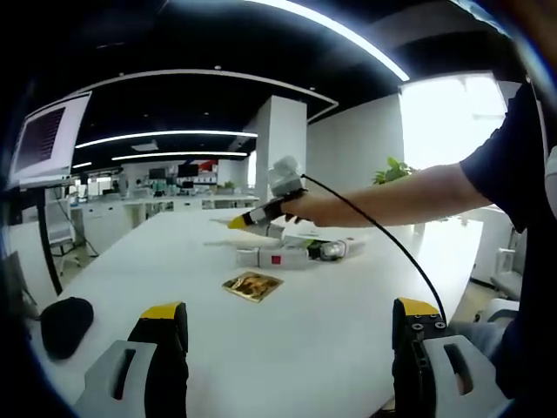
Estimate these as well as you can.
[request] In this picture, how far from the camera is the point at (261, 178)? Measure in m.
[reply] 3.08
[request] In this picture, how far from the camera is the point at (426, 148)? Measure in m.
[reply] 1.72
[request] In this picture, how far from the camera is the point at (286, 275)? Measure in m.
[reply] 0.27
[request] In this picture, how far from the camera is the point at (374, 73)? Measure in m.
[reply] 1.83
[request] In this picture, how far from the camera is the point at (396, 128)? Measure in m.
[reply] 2.07
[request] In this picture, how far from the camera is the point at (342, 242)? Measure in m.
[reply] 0.35
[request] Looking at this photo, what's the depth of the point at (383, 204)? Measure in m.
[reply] 0.27
